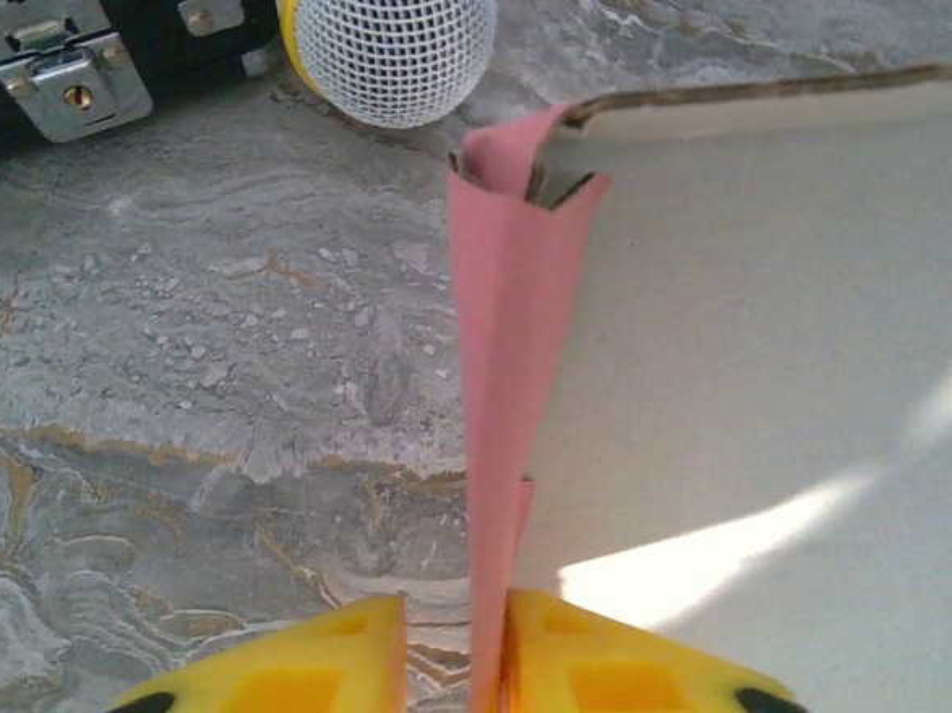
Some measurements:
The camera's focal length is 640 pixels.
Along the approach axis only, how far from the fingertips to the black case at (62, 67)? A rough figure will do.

0.08 m forward.

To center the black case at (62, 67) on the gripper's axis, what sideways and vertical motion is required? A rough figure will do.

Move 0.08 m to the left and 0.08 m up.

